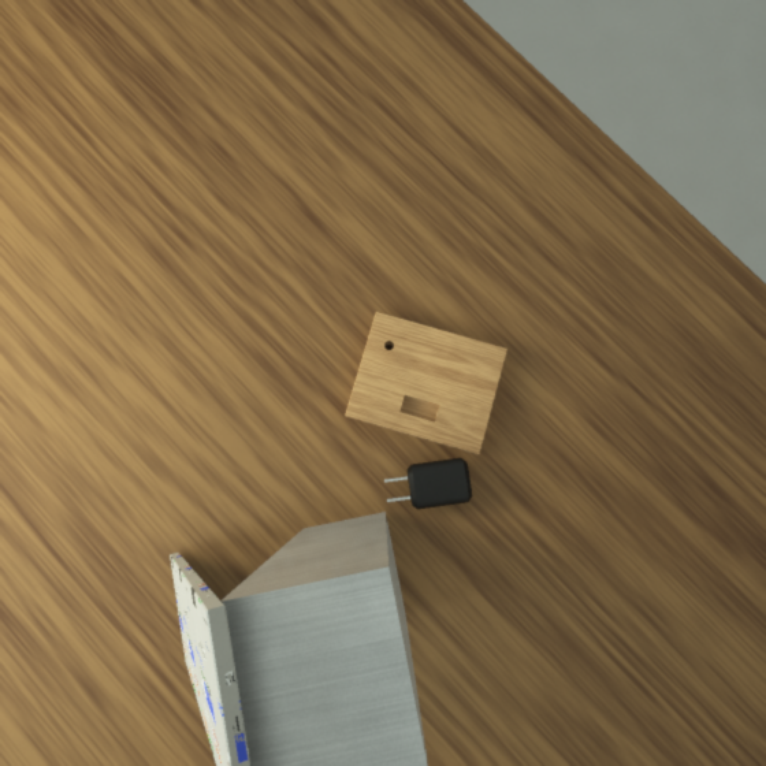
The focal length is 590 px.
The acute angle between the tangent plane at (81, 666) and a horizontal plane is 0 deg.
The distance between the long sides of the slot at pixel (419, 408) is 1.2 centimeters.
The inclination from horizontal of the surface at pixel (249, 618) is 0 deg.
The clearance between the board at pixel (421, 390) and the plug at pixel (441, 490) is 0.5 centimeters.
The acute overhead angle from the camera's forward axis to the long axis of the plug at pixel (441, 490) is 82 deg.
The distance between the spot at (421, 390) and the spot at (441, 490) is 6.6 centimeters.
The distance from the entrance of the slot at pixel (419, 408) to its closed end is 0.6 centimeters.
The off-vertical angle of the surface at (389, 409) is 90 deg.
